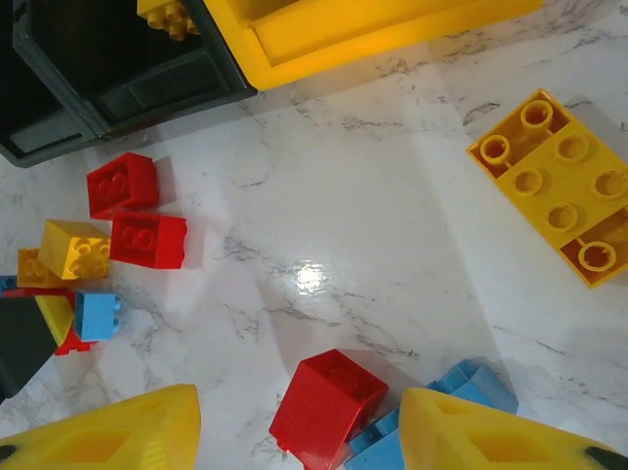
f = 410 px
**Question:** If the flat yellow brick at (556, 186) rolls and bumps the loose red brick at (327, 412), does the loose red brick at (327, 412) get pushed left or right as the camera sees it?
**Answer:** Left.

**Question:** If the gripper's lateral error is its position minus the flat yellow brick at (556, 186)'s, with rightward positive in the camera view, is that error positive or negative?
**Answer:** Negative.

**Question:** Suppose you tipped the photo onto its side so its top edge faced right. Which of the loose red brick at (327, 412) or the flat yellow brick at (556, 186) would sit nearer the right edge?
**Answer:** The flat yellow brick.

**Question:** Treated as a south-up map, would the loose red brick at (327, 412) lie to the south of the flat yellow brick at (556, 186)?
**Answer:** No.

